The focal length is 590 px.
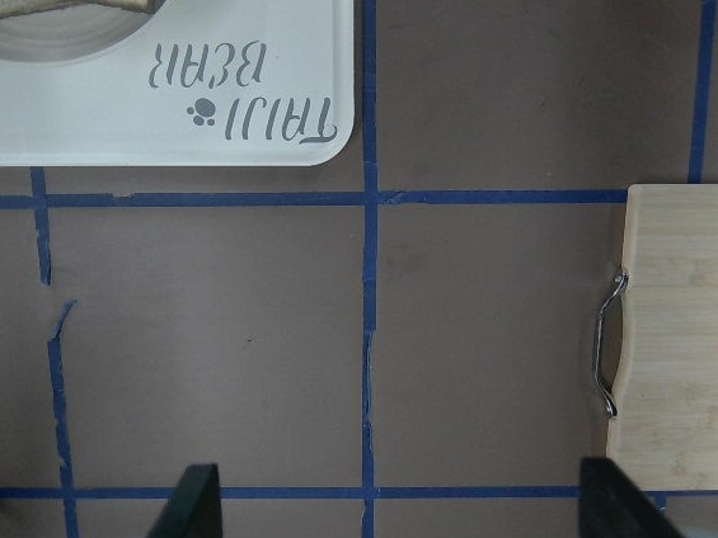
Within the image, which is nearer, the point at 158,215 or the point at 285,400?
the point at 158,215

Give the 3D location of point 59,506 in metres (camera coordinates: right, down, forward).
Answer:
(-0.245, 0.195, 0.480)

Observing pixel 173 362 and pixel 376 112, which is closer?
pixel 376 112

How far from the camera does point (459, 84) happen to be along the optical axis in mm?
419

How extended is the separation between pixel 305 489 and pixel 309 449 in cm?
3.5

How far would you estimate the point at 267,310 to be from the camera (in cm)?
45.0

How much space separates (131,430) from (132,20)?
308 mm

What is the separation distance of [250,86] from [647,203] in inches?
11.60

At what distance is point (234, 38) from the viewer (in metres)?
0.410

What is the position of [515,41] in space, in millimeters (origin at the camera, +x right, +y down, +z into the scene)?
(110, -160, 414)

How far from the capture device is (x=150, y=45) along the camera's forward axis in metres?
0.411

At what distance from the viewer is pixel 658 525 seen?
0.114m

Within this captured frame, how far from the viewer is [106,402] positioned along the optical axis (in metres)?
0.461

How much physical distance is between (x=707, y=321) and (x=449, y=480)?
9.04 inches

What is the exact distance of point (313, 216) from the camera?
0.437m

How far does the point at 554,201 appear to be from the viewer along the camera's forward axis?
17.14 inches

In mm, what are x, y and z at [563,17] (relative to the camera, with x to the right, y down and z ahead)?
(143, -176, 411)

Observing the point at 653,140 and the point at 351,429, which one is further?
the point at 351,429

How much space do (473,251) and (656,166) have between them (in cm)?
14.5

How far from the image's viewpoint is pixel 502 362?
45.9cm

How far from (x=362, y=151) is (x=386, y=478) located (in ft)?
0.855
